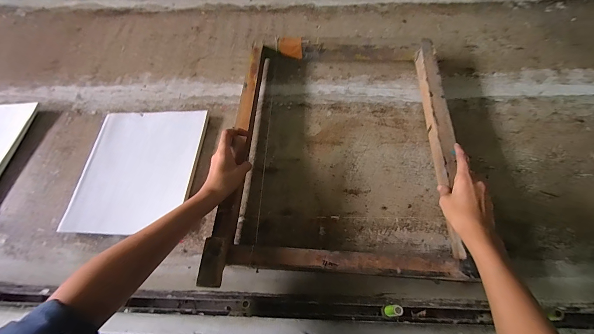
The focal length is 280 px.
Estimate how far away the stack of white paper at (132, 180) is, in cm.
53.7
